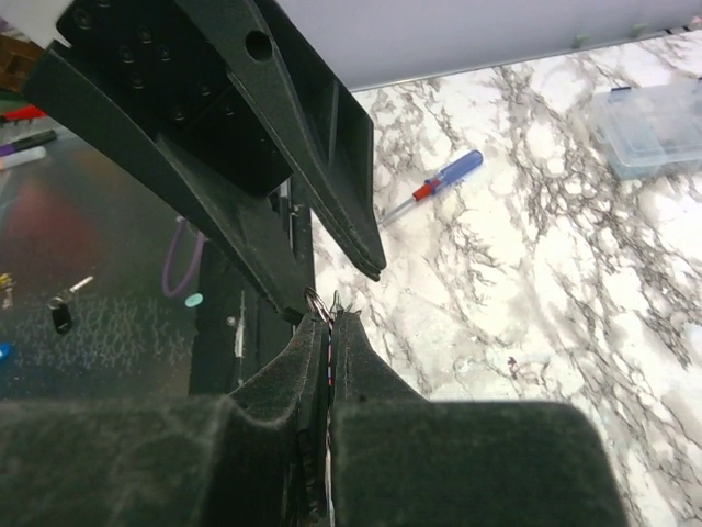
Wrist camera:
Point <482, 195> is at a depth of 23.2 in.
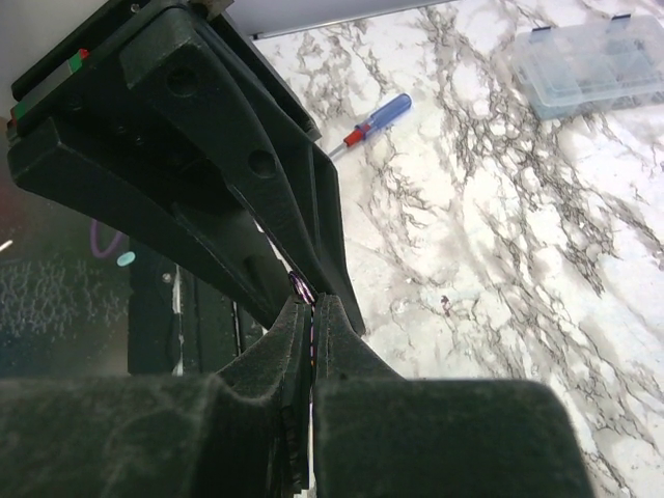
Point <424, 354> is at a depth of 17.1 in.
